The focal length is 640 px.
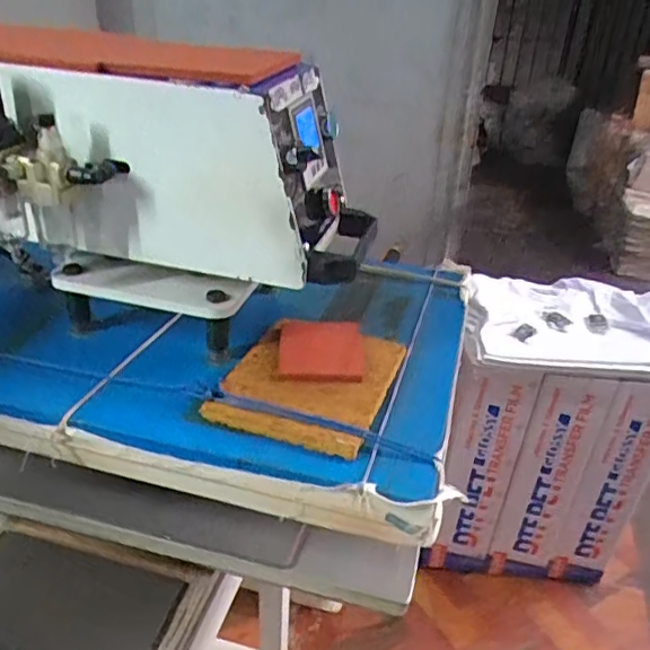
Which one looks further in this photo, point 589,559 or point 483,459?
point 589,559

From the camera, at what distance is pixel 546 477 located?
1546 mm

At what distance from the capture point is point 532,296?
5.121 ft

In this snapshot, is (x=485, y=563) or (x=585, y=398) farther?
(x=485, y=563)

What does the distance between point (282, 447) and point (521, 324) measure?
1057mm

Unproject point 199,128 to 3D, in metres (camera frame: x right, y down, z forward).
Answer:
(-0.101, -0.158, 0.513)

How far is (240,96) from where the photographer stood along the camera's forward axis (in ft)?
1.631

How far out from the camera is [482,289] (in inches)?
58.88

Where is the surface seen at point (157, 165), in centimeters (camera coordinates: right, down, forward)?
(-14.3, -13.6, 54.5)

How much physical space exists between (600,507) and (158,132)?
4.885 ft

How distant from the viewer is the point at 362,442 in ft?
1.746

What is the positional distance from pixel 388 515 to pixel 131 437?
0.742ft

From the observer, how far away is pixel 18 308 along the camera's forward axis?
2.299 feet

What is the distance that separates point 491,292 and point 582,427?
1.210 feet

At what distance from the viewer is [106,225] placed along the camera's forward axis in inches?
23.25

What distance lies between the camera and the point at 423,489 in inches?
20.57

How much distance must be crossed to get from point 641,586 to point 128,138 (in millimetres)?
1792

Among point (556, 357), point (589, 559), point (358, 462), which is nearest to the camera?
point (358, 462)

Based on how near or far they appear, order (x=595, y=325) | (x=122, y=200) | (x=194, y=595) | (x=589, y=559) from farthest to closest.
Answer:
(x=589, y=559) > (x=595, y=325) > (x=194, y=595) > (x=122, y=200)

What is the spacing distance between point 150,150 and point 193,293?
0.452 ft

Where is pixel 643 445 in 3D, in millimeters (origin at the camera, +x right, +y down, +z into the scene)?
(739, 279, 1479)

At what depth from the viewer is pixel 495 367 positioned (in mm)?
1362
